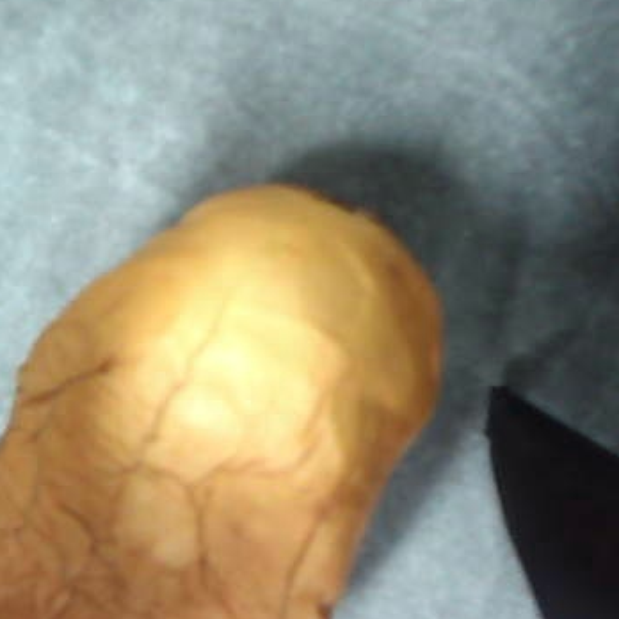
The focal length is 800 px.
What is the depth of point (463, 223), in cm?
12.3
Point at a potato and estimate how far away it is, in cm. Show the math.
Location: (219, 406)
Edges: (20, 383), (373, 508)
Apparent span = sqrt((373 - 20)^2 + (508 - 383)^2) = 374 px
Physical span: about 4.4 cm
Depth = focal length * physical span / apparent span = 800 * 4.4 / 374 = 9.4 cm
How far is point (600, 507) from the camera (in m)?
0.09
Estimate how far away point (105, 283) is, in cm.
9.9
